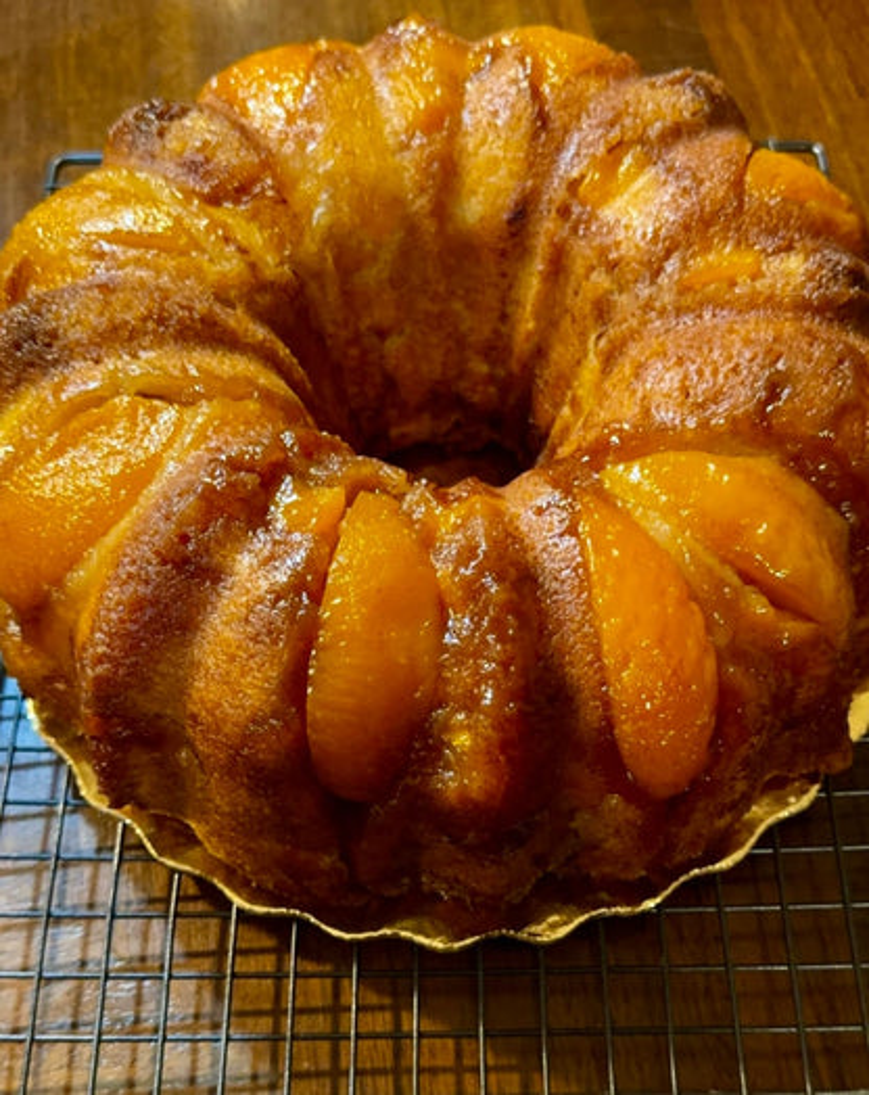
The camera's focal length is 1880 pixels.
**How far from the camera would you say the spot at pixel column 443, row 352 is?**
Around 57.6cm

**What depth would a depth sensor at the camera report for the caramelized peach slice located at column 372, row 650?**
Around 44.7cm

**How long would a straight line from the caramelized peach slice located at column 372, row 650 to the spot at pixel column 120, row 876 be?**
Around 12.3cm

